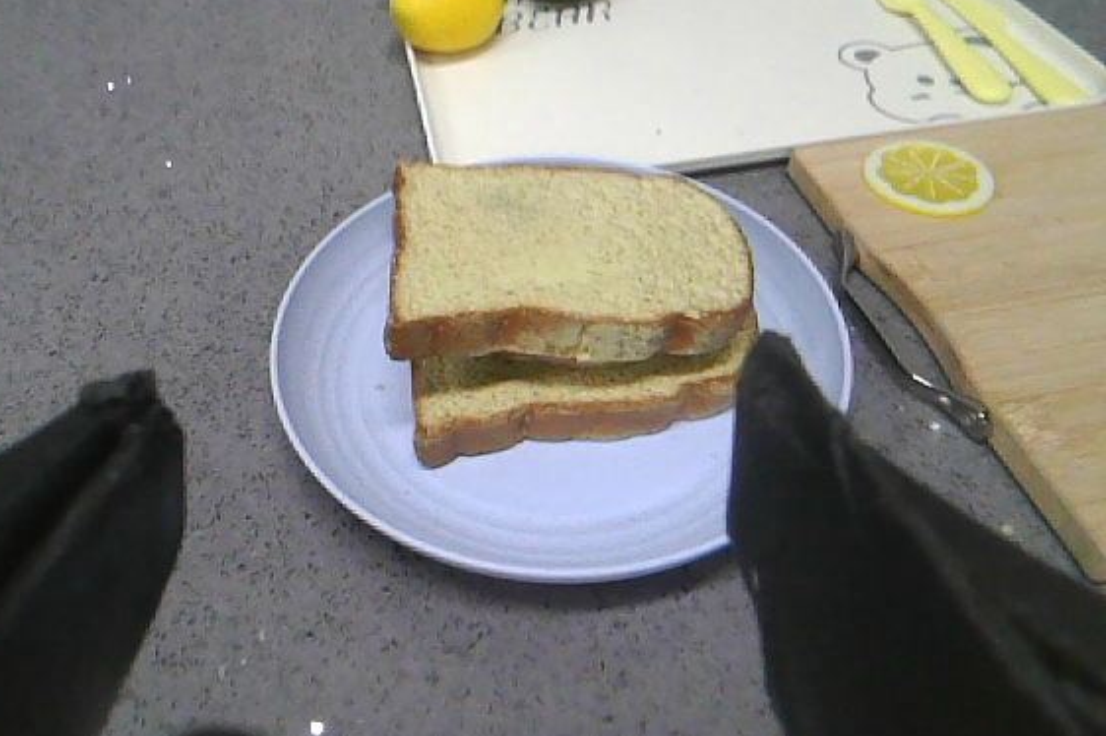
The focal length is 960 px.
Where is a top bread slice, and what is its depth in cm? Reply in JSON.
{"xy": [579, 266], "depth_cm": 36.6}
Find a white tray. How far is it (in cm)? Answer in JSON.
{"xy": [733, 50], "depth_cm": 59.3}
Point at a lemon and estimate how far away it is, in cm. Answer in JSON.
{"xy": [929, 178], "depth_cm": 45.6}
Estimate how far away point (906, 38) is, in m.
0.59
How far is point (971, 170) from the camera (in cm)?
46.0
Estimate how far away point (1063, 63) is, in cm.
54.9
